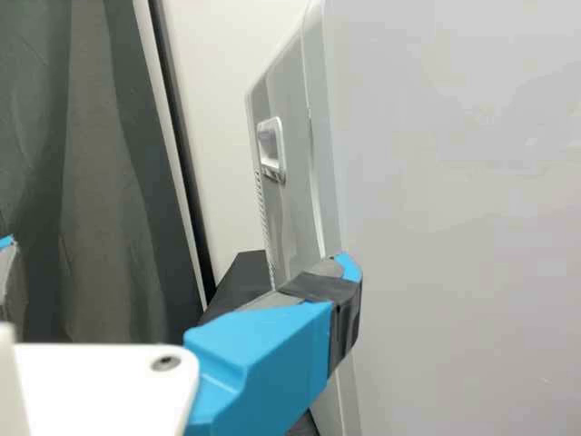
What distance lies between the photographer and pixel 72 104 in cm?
78.1

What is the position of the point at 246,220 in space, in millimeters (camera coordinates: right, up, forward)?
(-99, -2, 963)

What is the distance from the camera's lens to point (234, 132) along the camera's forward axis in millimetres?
916

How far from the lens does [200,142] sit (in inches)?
36.42

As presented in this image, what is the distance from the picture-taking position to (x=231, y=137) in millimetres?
920

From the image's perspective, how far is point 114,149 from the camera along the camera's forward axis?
79.9cm

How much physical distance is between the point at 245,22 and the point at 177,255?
51.1cm

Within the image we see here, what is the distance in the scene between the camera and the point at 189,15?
86.6cm

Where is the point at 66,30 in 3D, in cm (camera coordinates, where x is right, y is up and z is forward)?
(-40.1, 34.3, 74.8)

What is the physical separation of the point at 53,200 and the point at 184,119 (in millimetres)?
315

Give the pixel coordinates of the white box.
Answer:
(454, 182)

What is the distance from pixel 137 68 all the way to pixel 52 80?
0.157 meters

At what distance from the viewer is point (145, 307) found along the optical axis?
871mm

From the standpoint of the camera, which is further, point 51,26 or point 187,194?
point 187,194

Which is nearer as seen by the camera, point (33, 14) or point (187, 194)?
point (33, 14)

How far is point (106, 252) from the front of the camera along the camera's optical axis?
0.845 metres

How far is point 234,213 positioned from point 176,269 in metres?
0.193
